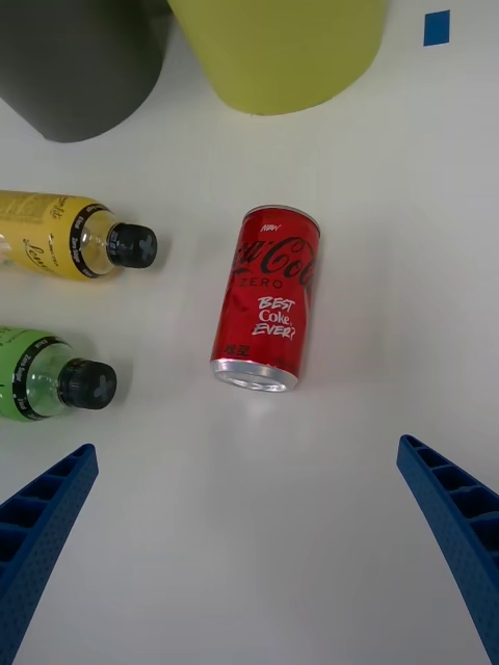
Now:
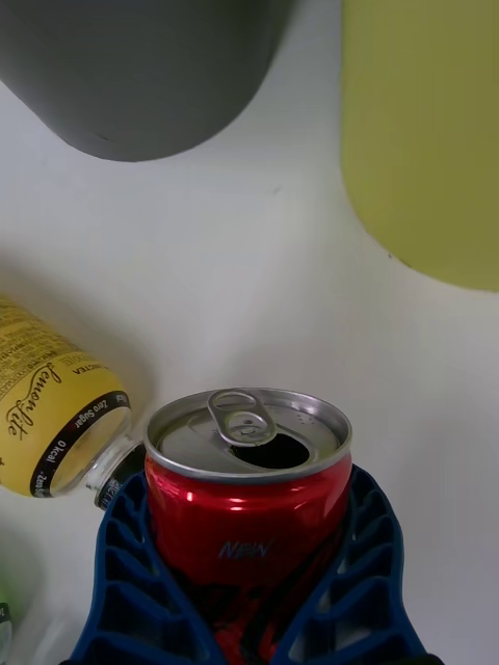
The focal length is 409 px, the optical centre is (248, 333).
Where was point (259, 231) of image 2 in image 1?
[176, 134]
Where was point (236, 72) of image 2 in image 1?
[136, 58]
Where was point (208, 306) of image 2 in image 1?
[157, 179]
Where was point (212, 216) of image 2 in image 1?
[148, 139]
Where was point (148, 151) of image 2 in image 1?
[103, 123]
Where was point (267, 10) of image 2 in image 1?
[142, 23]
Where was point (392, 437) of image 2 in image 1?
[280, 191]
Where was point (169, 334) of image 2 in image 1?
[139, 201]
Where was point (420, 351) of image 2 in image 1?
[283, 146]
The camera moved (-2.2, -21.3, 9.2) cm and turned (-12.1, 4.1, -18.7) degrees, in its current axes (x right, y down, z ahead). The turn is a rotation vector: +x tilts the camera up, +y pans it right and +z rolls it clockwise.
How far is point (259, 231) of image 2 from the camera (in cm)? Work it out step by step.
Same point in image 1: (176, 134)
Lens distortion: small
With the camera's turn undone = (176, 134) rotated by (12.1, -4.1, 18.7) degrees = (227, -9)
Parallax in y = -9 - 231 = -240 px
Pixels from centre = -9 - 333 = -342 px
Depth = (focal length * move down - pixels from centre * move ahead) / parallax = (409 * (-21.3) - (-342) * 9.2) / (-240) = (-8711.7 - (-3146.4)) / (-240) = -5565.3 / (-240) = 23.2 cm
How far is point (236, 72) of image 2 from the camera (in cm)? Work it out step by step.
Same point in image 1: (136, 58)
Lens distortion: small
With the camera's turn undone = (136, 58) rotated by (12.1, -4.1, 18.7) degrees = (210, -130)
Parallax in y = -130 - 72 = -202 px
Pixels from centre = -130 - 333 = -463 px
Depth = (focal length * move down - pixels from centre * move ahead) / parallax = (409 * (-21.3) - (-463) * 9.2) / (-202) = (-8711.7 - (-4259.6)) / (-202) = -4452.1 / (-202) = 22.0 cm
